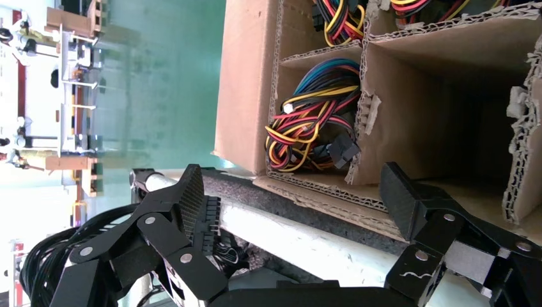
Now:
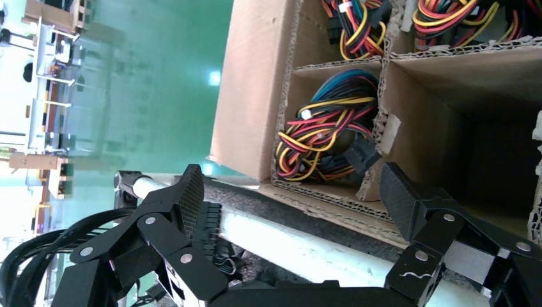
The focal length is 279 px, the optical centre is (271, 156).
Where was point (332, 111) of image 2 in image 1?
[313, 104]
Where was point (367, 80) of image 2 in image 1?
[347, 68]
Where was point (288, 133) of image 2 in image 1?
[274, 127]
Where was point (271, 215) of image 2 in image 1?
[274, 205]
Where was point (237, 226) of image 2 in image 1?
[235, 218]
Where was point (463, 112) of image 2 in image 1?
[464, 90]
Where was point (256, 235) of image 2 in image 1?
[251, 225]
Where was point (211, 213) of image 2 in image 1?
[210, 206]
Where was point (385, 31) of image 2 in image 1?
[364, 13]
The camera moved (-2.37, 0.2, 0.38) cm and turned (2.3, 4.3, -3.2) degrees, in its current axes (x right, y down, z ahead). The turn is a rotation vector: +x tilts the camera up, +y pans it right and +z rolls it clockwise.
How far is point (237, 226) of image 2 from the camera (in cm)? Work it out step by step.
Match in image 1: (235, 218)
Lens distortion: small
Corrected for the turn = (235, 218) rotated by (-2.3, -4.3, 3.2) degrees = (209, 228)
Parallax in x = 209 − 237 = -28 px
Pixels from centre = 209 − 271 = -62 px
Depth = (focal length × move right − pixels from centre × move ahead) / parallax = (279 × (-2.37) − (-62) × 0.38) / (-28) = (-661.23 − (-23.56)) / (-28) = -637.67 / (-28) = 22.8 cm
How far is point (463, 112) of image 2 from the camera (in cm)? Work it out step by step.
Match in image 1: (464, 90)
Lens distortion: small
Corrected for the turn = (464, 90) rotated by (-2.3, -4.3, 3.2) degrees = (436, 114)
Parallax in x = 436 − 463 = -27 px
Pixels from centre = 436 − 271 = 165 px
Depth = (focal length × move right − pixels from centre × move ahead) / parallax = (279 × (-2.37) − 165 × 0.38) / (-27) = (-661.23 − 62.7) / (-27) = -723.93 / (-27) = 26.8 cm
